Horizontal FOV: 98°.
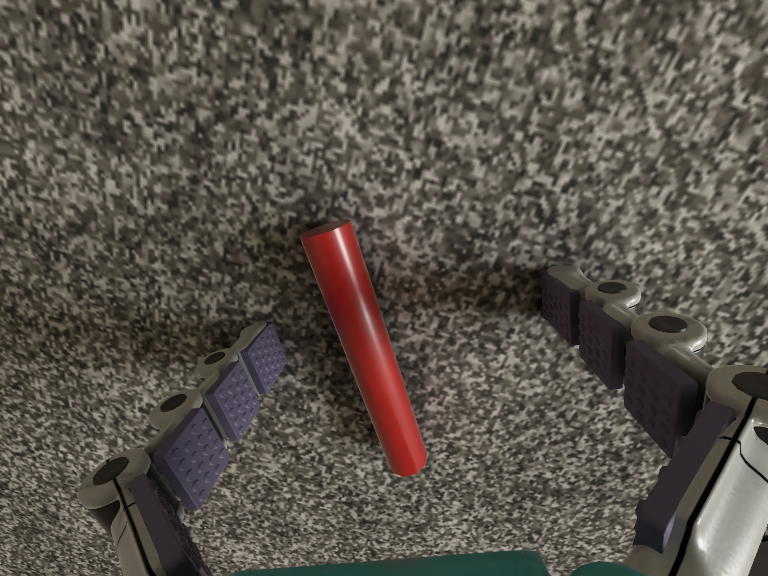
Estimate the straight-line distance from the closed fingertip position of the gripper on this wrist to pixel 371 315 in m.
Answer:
0.024

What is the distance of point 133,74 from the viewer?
11.6 centimetres

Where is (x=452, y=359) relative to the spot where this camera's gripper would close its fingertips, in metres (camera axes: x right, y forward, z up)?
(0.023, 0.006, -0.020)

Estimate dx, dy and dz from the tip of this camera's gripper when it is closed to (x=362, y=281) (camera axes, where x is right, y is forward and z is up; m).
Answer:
(-0.017, -0.024, 0.016)

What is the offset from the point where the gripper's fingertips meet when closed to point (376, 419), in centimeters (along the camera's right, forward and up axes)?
(-1.2, -0.1, -4.5)

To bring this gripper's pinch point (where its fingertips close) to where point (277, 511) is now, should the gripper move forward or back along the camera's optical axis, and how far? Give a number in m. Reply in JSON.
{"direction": "forward", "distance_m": 0.056}

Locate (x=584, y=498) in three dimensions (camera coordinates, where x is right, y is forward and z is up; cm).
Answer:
(11.0, 18.5, -11.6)

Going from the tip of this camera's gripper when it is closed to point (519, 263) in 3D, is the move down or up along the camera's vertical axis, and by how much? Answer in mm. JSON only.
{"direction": "up", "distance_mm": 23}

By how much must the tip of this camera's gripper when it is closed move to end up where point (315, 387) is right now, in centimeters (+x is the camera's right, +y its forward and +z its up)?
(-4.3, 1.7, -3.6)

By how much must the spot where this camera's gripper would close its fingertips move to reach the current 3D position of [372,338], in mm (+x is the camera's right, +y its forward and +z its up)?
(-13, -17, -7)

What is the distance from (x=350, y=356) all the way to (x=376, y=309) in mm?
22

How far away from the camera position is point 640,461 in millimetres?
172

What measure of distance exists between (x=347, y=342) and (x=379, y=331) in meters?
0.013

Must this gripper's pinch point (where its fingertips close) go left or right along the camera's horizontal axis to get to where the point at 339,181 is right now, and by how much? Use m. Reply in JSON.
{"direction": "left", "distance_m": 0.026}

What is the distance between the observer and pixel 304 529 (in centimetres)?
21.0

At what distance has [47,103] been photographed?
122 millimetres

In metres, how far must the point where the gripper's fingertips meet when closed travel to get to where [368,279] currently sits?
0.029

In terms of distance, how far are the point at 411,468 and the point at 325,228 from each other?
116mm

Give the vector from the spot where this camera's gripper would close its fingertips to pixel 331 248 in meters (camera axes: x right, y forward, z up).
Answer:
(-0.027, -0.032, 0.027)

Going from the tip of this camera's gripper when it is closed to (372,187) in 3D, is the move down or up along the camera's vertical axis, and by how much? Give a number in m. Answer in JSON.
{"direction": "up", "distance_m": 0.051}
